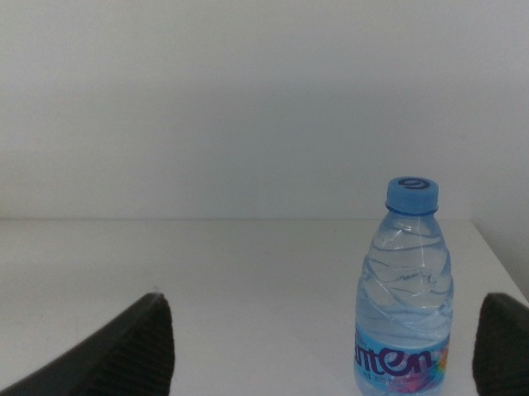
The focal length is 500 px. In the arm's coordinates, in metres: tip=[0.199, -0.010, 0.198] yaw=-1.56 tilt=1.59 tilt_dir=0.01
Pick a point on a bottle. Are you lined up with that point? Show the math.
Bottle: at (405, 285)
Spot straight below the gripper: below the picture
Gap right in the picture ≈ 0.059 m
Gap up in the picture ≈ 0.171 m
Picture right, in the arm's axes = (cos(yaw), sin(yaw)) = (cos(-1.56), sin(-1.56)) = (0.011, -1.000)
Picture up, in the arm's axes = (-sin(yaw), cos(yaw)) = (1.000, 0.011)
Move = gap right × picture right + gap up × picture up = 0.059 × (0.011, -1.000) + 0.171 × (1.000, 0.011) = (0.172, -0.057) m
Target = tip + move = (0.199, -0.010) + (0.172, -0.057) = (0.371, -0.067) m
Length of the move = √(0.172² + (-0.057)²) = 0.181 m
Lined up (within 0.02 m)? 0.181 ≥ 0.02, so no
